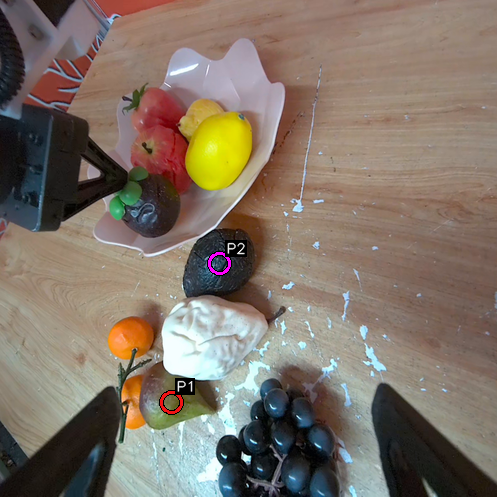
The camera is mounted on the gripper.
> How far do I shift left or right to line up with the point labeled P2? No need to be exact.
Compared with the fingertips, the point labeled P2 sits off to the side by 3 centimetres left.
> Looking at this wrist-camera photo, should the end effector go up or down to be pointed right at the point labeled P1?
In this camera frame, the fingers aim at the point labeled P1 once they move down.
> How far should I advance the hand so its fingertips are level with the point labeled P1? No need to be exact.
The approach depth from the fingertips to the point labeled P1 is about 9 centimetres.
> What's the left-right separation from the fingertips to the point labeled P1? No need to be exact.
With respect to the gripper tips, the lateral displacement of the point labeled P1 is 7 centimetres left.
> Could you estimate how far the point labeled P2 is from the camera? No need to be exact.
From the lens, the point labeled P2 is about 25 centimetres away.
